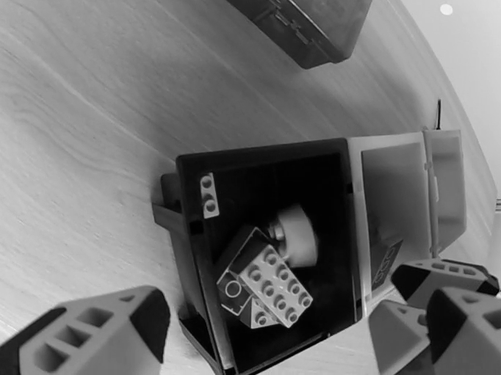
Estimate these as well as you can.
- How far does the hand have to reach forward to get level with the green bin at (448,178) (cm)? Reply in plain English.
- The along-axis distance from the fingertips to the green bin at (448,178) works out to 26.8 cm.
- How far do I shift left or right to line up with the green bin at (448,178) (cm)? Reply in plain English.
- The lateral move that lines the hand up with the green bin at (448,178) is 20.6 cm to the right.
